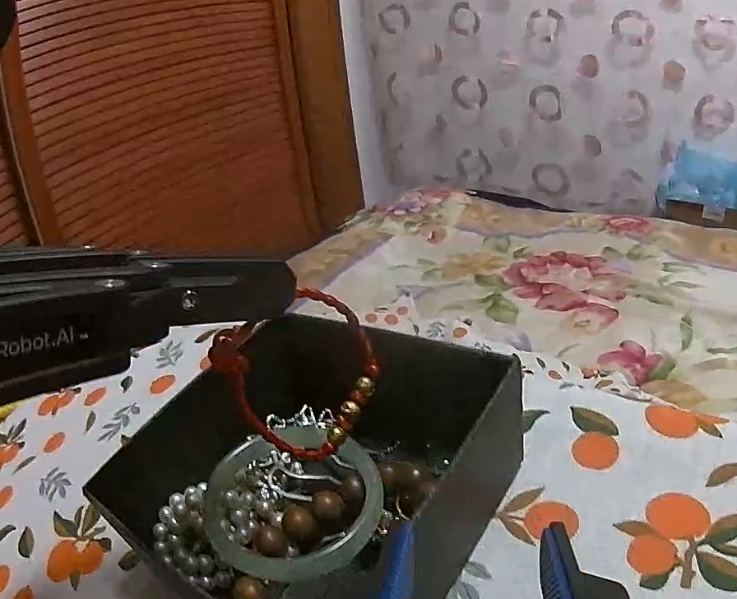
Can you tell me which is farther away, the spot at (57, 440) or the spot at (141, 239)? spot at (141, 239)
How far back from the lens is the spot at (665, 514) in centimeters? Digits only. 16.0
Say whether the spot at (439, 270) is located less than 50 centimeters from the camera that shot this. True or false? False.
